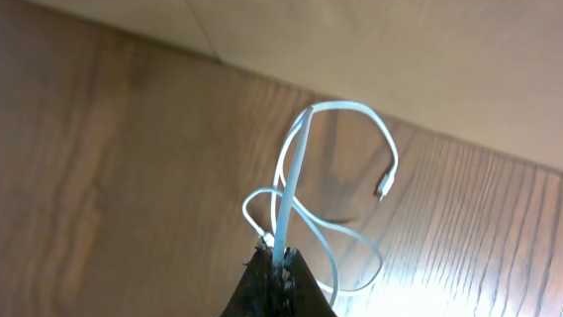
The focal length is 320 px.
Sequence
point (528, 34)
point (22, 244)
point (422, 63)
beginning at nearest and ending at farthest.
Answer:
point (528, 34) → point (422, 63) → point (22, 244)

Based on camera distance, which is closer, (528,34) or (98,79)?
(528,34)

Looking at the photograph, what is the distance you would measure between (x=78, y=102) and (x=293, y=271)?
31.7 cm

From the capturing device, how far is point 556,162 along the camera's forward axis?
11.34 inches

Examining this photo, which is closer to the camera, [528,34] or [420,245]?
[528,34]

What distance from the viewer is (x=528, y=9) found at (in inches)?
4.52

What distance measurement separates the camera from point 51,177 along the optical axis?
0.306 meters

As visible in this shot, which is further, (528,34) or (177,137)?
(177,137)

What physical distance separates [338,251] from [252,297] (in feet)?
0.822

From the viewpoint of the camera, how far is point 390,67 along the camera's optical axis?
20.1 cm

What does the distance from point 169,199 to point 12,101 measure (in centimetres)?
18.6

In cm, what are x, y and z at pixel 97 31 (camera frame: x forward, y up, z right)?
(31.2, 12.6, -18.2)

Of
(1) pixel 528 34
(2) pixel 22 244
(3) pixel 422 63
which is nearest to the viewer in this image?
(1) pixel 528 34

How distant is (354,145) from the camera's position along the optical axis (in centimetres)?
31.1

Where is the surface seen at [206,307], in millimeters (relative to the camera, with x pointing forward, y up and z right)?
(304, -144, -73)

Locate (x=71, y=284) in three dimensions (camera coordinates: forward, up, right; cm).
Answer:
(30.3, -12.4, -20.5)

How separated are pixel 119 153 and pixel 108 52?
0.101 m

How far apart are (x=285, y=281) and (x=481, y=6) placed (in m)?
0.120

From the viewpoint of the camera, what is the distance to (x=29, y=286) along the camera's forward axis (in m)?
0.302

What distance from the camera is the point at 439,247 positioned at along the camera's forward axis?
0.309 metres

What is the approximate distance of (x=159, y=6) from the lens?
0.223 metres

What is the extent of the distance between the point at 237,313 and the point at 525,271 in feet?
1.156

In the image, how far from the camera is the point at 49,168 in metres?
0.307
